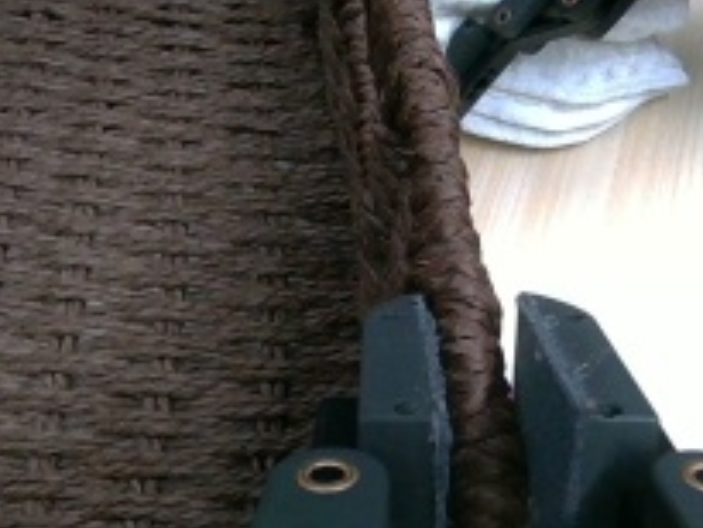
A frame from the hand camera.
Q1. Of point (615, 502) and point (248, 313), which is a longer way from the camera?
A1. point (248, 313)

Q2. Has point (217, 334) got more than 7 in of space between it and the camera? (Y/N)
A2. Y

Q3. hey which is further back, point (392, 156) or point (324, 282)
A3. point (324, 282)

Q4. Q: distance between point (324, 282) and point (217, 334), in inches? Digits only.
A4. 1.4

